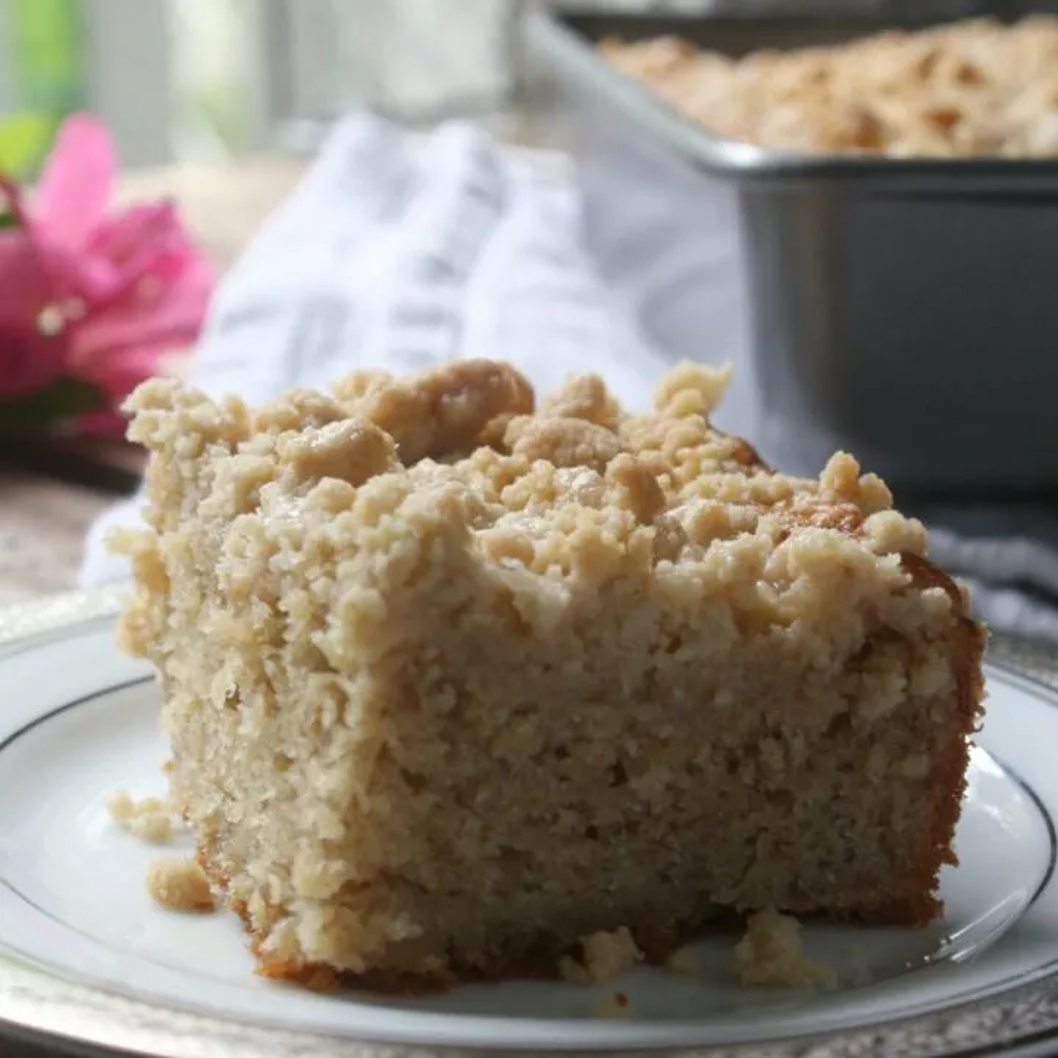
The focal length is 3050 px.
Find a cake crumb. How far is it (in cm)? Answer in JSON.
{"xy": [778, 954], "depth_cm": 32.7}
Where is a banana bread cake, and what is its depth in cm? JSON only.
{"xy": [534, 672], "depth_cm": 31.9}
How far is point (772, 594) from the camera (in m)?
0.33
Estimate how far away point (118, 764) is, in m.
0.38
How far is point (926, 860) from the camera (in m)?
0.34
